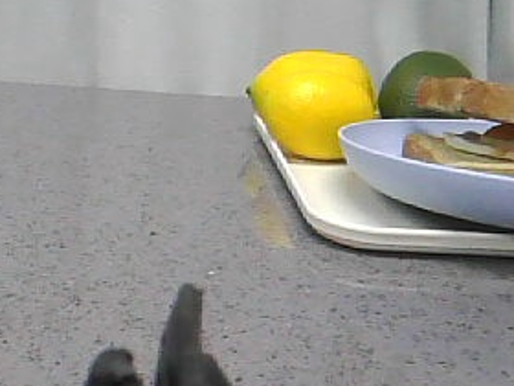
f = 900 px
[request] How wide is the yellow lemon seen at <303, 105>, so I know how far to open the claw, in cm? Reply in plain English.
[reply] The span of the yellow lemon seen at <303, 105> from edge to edge is 7.5 cm.
